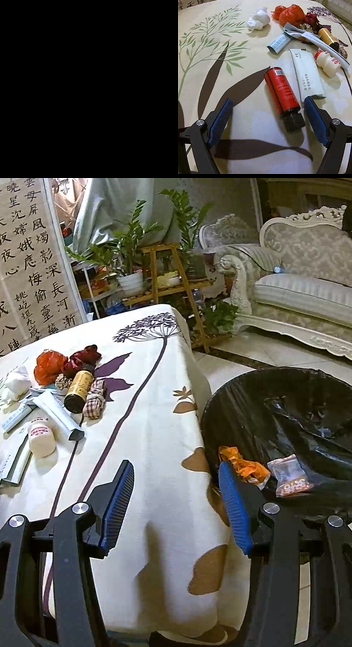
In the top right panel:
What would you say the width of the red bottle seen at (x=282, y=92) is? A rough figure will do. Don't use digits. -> Twenty-two millimetres.
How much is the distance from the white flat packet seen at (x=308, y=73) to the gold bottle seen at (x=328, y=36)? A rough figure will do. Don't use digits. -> Ninety-eight millimetres.
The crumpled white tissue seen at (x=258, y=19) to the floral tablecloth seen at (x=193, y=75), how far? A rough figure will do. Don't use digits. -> One hundred fifty-two millimetres.
